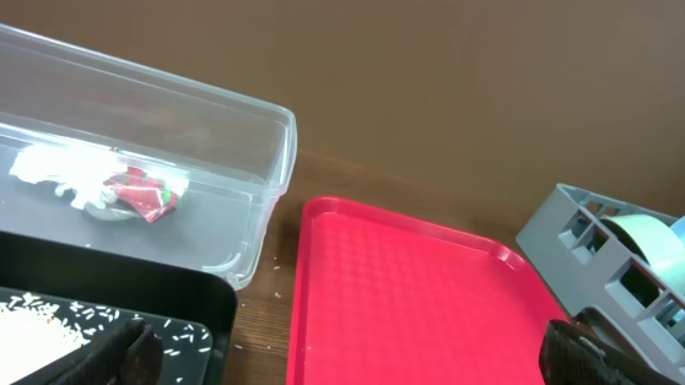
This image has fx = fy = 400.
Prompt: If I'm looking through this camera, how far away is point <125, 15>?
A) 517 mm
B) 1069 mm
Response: A

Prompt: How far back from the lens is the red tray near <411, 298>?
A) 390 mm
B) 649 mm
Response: A

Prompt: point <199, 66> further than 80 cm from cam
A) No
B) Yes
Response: A

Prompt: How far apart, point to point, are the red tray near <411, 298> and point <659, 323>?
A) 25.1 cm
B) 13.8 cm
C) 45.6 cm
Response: A

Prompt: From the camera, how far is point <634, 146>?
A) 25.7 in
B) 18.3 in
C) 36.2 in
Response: A

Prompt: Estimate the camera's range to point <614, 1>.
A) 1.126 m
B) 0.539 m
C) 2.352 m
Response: B

